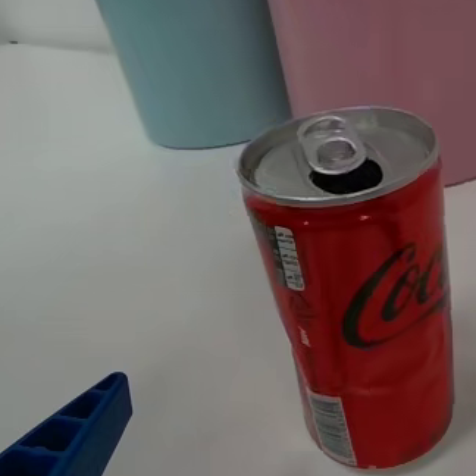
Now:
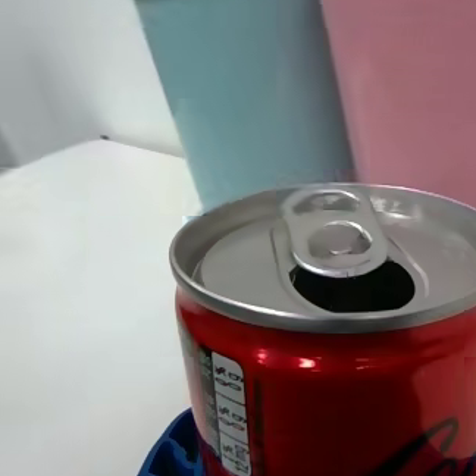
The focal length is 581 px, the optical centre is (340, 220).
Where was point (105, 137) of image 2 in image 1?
[14, 42]
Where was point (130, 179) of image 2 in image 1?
[43, 71]
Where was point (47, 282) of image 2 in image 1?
out of view
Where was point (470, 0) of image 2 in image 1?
out of view
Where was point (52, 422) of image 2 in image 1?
out of view
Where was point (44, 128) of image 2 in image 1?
out of view
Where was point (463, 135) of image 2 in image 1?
out of view
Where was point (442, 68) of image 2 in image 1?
out of view
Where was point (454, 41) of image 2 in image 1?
out of view
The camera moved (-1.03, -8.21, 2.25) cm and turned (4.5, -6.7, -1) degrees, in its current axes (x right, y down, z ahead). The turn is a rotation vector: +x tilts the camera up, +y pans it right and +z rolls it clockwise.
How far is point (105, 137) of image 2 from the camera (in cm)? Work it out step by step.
Match in image 1: (14, 42)
Lens distortion: too large to triangulate
Depth ~ 94.8 cm
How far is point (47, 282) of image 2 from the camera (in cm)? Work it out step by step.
Match in image 1: out of view, so can't triangulate
Depth ~ 52.3 cm
